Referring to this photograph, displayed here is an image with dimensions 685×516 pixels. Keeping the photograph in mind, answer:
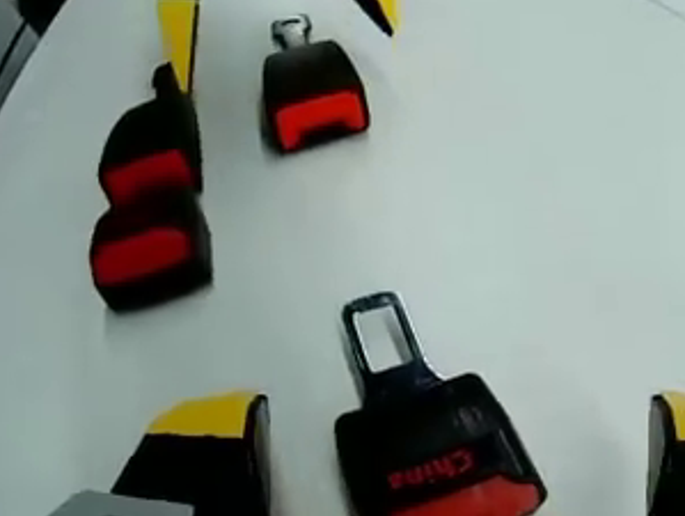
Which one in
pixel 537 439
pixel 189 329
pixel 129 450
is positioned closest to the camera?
pixel 537 439

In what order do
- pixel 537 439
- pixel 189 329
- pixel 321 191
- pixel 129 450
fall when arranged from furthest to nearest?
pixel 321 191, pixel 189 329, pixel 129 450, pixel 537 439

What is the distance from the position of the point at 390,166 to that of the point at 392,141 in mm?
19

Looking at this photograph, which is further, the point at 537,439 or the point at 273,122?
the point at 273,122

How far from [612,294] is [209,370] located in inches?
6.36

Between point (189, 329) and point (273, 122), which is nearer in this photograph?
point (189, 329)

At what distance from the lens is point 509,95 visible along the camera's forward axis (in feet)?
0.825

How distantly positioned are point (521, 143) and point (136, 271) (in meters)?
0.191

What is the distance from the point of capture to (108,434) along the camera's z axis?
173mm

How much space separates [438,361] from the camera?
0.170 metres

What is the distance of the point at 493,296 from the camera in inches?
7.11

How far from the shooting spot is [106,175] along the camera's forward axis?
8.49 inches

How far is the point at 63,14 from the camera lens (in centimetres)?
52.6

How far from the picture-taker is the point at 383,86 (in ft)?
0.904

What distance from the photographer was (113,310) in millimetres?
209

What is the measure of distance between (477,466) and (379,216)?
0.128 meters

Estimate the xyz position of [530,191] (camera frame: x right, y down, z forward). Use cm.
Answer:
(8.6, -3.0, 20.8)

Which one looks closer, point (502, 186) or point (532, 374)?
point (532, 374)

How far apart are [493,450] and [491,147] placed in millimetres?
162

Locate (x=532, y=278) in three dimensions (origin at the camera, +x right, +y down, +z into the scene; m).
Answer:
(0.075, 0.009, 0.182)

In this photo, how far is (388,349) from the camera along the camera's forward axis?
17.6cm

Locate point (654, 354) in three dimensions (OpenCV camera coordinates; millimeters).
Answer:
(113, 40, 151)

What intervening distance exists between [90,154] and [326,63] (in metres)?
0.174
